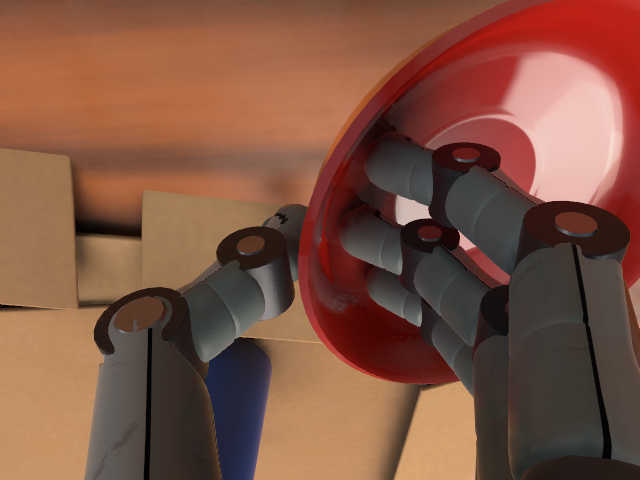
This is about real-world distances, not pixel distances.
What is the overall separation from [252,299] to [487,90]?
7.6cm

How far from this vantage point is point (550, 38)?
102mm

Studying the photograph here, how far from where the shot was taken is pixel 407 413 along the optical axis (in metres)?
0.329

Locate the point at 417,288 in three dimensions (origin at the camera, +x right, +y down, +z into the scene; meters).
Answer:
(0.022, 0.011, 0.101)

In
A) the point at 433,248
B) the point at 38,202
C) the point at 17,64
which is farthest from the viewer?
the point at 38,202

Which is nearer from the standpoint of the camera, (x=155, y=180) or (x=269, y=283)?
(x=269, y=283)

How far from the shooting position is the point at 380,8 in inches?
7.24

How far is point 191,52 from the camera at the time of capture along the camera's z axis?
0.656 feet

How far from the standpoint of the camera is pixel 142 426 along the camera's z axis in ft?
0.220

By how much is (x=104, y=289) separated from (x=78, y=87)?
0.123m

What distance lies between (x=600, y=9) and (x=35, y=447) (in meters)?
0.482

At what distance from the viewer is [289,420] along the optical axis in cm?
34.3

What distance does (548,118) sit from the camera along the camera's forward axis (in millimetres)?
121

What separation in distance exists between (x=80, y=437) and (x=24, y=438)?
51mm

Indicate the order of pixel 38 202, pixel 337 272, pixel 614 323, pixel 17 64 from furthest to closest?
pixel 38 202 → pixel 17 64 → pixel 337 272 → pixel 614 323

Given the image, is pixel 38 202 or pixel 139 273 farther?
pixel 139 273

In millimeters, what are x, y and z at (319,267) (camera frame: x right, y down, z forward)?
(0, 7, 108)

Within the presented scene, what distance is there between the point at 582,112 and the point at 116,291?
0.261m

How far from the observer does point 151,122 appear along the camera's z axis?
0.221m

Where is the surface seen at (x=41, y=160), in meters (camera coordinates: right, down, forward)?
(-0.147, -0.042, 0.237)

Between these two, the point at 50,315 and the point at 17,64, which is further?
the point at 50,315

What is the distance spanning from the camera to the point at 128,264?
26.5 cm
